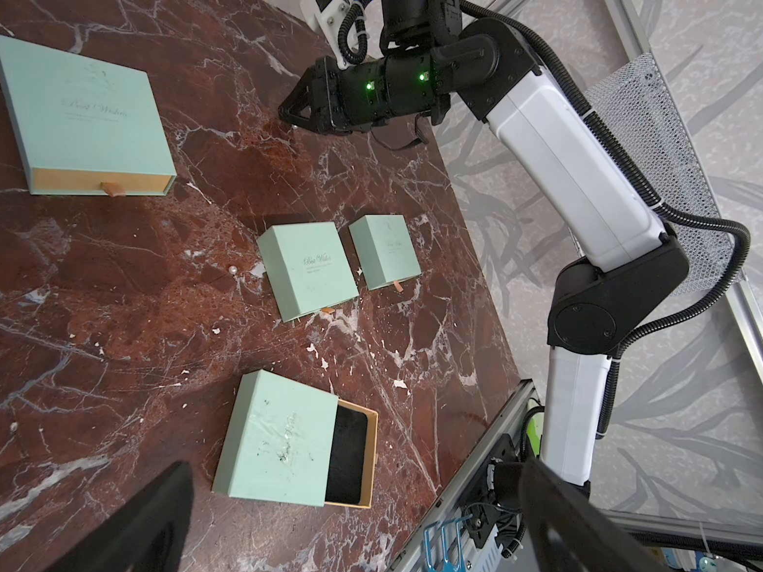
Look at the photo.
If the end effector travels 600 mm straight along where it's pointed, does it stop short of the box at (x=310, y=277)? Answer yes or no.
no

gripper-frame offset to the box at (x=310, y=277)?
48 mm to the left / 59 mm down / 258 mm forward

